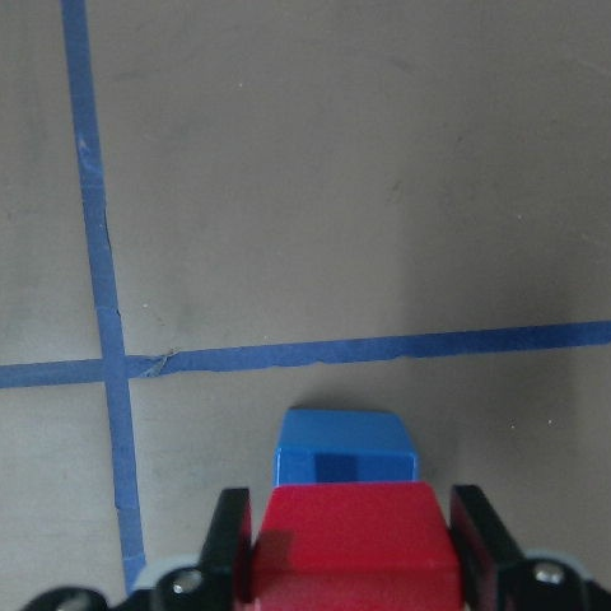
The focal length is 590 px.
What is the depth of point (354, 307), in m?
0.25
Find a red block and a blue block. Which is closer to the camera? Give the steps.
Red block: pixel (355, 544), depth ≈ 14.4 cm
Blue block: pixel (345, 446), depth ≈ 20.8 cm
Depths: 14.4 < 20.8
Closer to the camera: red block
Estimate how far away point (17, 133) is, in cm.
24.4
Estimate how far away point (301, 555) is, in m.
0.14
